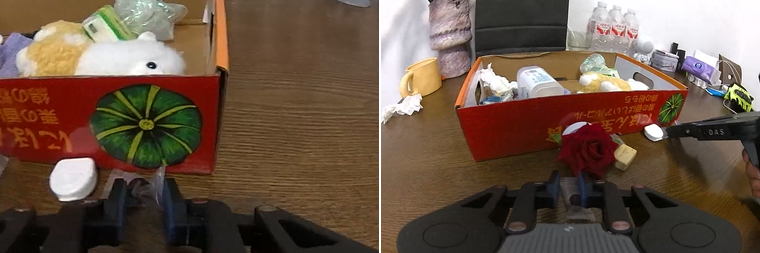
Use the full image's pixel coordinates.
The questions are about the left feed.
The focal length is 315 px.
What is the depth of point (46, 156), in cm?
19.6
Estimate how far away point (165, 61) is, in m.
0.210
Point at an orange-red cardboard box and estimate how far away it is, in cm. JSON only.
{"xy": [16, 103], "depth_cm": 16.7}
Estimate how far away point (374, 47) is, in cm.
29.7
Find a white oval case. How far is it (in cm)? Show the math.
Position in the image: (73, 180)
Endpoints: (48, 182), (98, 177)
Size in pixels = sqrt((98 - 48)^2 + (182 - 177)^2) = 50 px
Actual size ≈ 3.0 cm
Depth = focal length * actual size / size in pixels = 315 * 3.0 / 50 = 18.9 cm
